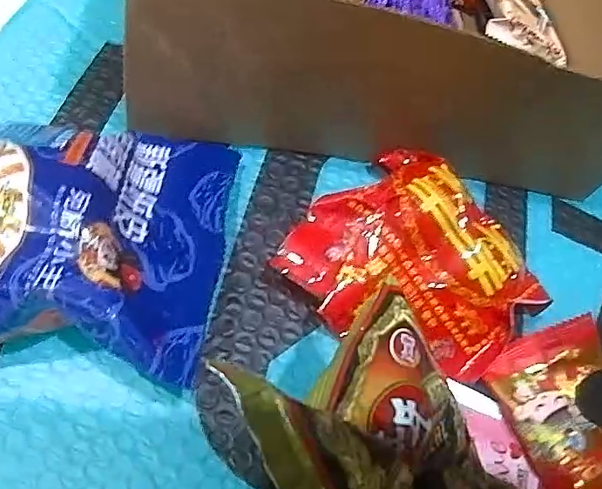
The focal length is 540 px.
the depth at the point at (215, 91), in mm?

192 mm

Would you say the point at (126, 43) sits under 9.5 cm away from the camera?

no

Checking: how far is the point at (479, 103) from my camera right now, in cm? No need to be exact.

19 cm

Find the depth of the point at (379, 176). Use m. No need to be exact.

0.23 m

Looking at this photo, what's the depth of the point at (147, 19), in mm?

160 mm

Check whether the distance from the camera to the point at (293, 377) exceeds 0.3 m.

no

